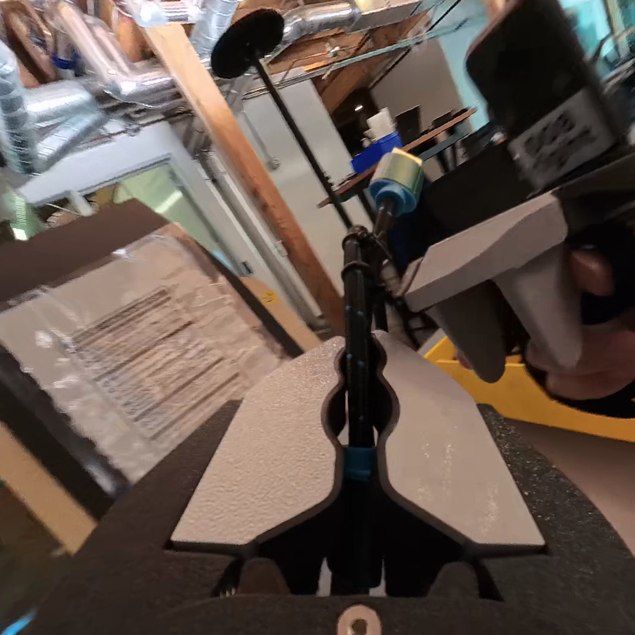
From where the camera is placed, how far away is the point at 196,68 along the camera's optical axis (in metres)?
3.08

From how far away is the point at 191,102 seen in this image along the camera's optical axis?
309.0 cm

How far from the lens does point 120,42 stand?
331.5cm

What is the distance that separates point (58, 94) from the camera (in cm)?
314.6

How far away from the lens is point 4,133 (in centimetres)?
279.9

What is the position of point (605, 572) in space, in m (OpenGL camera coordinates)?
(0.046, -0.040, -0.050)

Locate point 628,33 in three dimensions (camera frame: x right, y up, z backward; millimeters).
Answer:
(3879, 3459, -4683)

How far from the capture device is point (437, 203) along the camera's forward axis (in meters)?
1.47

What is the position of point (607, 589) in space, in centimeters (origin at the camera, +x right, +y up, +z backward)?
(4.4, -4.1, -4.8)

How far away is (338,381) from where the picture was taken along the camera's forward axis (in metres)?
0.10

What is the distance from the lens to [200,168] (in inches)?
197.15

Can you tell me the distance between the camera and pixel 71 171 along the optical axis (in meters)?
3.75

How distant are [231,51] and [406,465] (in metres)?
2.27

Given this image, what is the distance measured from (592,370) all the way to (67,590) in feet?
0.60

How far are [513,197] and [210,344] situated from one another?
4.877ft

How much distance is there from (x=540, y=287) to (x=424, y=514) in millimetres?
88
